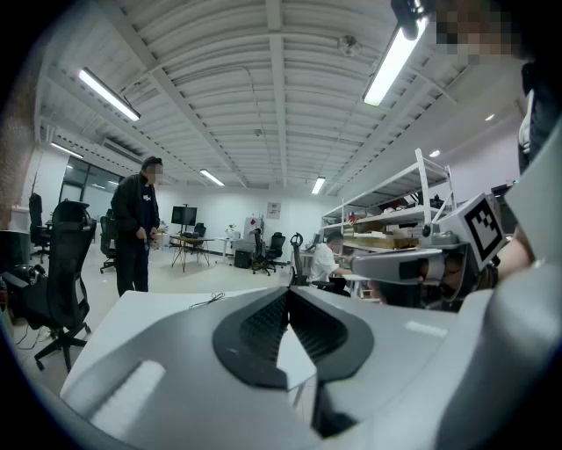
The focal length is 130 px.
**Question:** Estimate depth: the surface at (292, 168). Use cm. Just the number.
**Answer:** 354

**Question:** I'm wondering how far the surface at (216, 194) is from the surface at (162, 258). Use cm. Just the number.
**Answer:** 287

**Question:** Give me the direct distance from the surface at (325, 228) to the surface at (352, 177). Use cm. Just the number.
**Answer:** 172

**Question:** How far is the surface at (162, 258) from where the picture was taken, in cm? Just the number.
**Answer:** 275

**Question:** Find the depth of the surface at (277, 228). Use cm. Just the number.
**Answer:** 440

